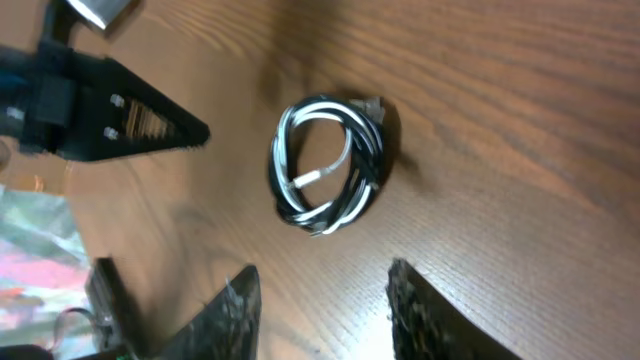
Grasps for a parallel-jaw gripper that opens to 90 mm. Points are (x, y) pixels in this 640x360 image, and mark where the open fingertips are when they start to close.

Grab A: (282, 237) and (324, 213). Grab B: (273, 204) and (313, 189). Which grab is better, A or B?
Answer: B

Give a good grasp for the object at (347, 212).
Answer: [[330, 145], [354, 84]]

